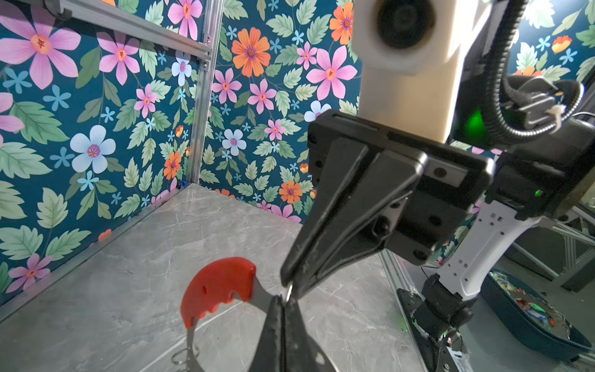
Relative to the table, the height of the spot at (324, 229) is 13 inches.
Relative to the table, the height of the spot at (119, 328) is 0 inches.
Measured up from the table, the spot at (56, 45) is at 13 inches.
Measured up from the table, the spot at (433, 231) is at 14 inches.
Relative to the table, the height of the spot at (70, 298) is 0 inches.
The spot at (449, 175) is 15 inches above the table.
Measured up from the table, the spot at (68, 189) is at 5 inches.
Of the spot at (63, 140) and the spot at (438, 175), the spot at (438, 175) is higher.
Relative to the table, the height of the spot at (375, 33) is 16 inches.
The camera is 15 inches above the table.
